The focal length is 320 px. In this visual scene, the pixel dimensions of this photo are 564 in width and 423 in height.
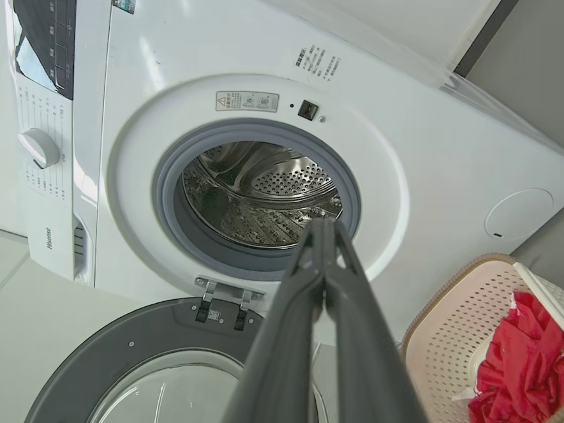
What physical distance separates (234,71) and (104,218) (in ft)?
1.098

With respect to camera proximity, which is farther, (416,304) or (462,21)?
(462,21)

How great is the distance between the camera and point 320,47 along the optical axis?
13.85 inches

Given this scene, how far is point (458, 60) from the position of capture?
0.853m

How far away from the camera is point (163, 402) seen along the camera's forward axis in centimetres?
53.4

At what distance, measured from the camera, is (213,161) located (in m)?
0.915

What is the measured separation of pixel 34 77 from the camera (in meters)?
0.416

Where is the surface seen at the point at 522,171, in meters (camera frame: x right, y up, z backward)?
(0.356, 0.059, -0.429)

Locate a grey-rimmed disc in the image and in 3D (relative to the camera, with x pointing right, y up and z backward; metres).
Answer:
(124, 380), at (-0.254, -0.272, -0.532)

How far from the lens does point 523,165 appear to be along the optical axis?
0.424m

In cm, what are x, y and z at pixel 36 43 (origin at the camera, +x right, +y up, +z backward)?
(-28.6, 19.7, -38.9)

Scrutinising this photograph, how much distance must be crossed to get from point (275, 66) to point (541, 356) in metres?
0.495

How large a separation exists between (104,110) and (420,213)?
0.471 m

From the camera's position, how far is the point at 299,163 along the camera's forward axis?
88.1cm

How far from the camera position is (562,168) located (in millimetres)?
422

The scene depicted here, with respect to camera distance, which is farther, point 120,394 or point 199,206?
point 199,206

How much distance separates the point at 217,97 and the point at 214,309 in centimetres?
39.7

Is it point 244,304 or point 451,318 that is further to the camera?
point 244,304
